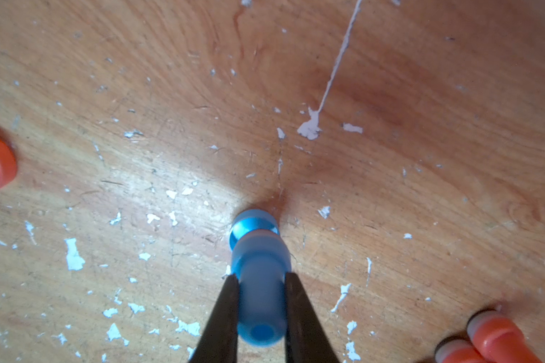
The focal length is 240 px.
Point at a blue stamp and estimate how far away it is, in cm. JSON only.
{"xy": [259, 298], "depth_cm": 8.2}
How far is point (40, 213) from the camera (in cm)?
12.2
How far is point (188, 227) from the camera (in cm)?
12.8
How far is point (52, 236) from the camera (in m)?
0.13
